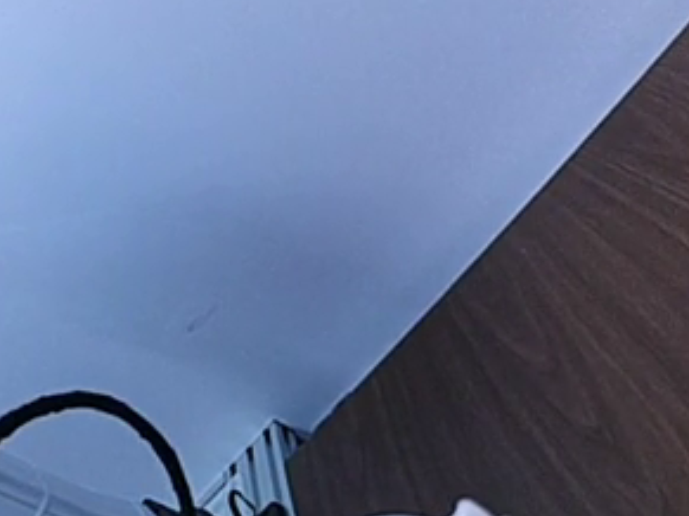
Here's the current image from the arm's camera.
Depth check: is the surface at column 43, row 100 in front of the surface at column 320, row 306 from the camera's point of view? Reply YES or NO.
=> YES
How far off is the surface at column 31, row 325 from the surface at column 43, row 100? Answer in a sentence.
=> The 3D distance between the surface at column 43, row 100 and the surface at column 31, row 325 comes to 8.8 inches.
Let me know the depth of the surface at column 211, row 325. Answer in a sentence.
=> In this image, the depth of the surface at column 211, row 325 is roughly 30.3 inches.
